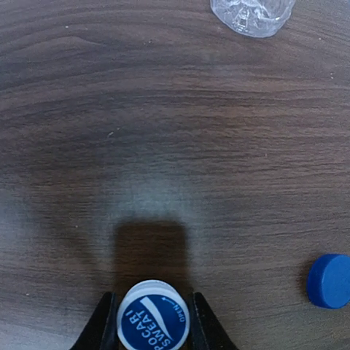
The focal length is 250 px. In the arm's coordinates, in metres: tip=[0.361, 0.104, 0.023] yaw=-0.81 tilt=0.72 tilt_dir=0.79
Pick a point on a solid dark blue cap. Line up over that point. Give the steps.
Solid dark blue cap: pixel (332, 281)
Where the gripper would land: (153, 305)
Error right in the image: about 0.091 m
Error up in the image: about -0.001 m
Image right, in the arm's axes = (cos(yaw), sin(yaw)) = (cos(-0.81), sin(-0.81)) = (0.689, -0.724)
Image up, in the arm's axes = (-sin(yaw), cos(yaw)) = (0.724, 0.689)
Move = error right * image right + error up * image up = 0.091 * (0.689, -0.724) + (-0.001) * (0.724, 0.689) = (0.062, -0.067) m
New position = tip + move = (0.361, 0.104) + (0.062, -0.067) = (0.423, 0.037) m
Length of the move = sqrt(0.062^2 + (-0.067)^2) = 0.091 m
Lined up to begin with (within 0.02 m)? 0.091 >= 0.02, so no
